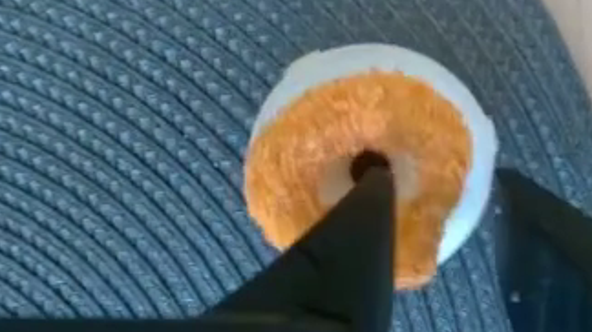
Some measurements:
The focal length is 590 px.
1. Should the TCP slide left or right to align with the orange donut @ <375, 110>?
Left
